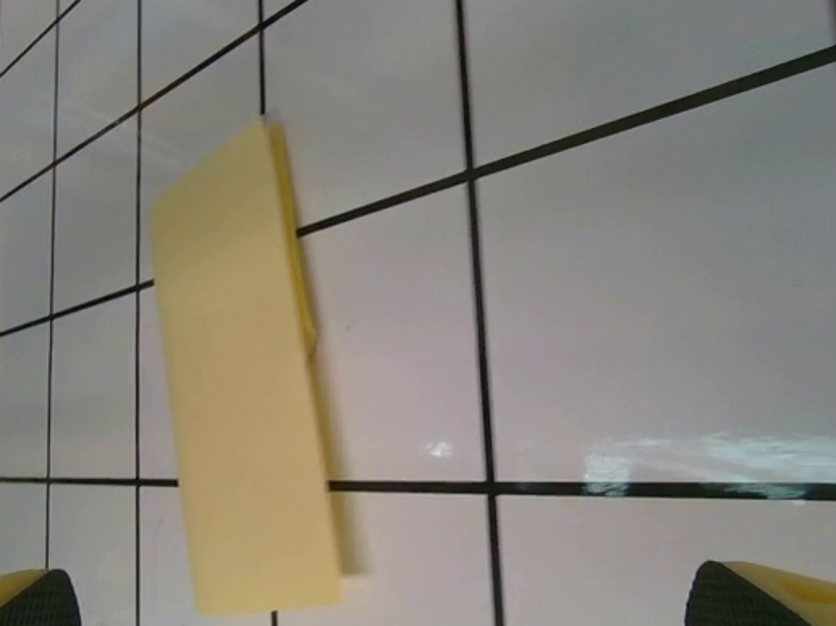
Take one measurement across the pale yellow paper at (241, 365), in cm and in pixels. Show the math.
Real size ≈ 20.2 cm
Endpoints: (215, 154), (271, 609)
Size in pixels = √((271 − 215)² + (609 − 154)²) = 458 px
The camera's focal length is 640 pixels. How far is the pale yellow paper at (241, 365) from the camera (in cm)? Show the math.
Distance = focal length × real size ÷ size in pixels = 640 × 20.2 ÷ 458 = 28.2 cm
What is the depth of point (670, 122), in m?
0.169
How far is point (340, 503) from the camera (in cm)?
23.4
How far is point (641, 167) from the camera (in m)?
0.173
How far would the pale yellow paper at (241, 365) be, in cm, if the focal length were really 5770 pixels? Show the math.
Distance = focal length × real size ÷ size in pixels = 5770 × 20.2 ÷ 458 = 254.5 cm
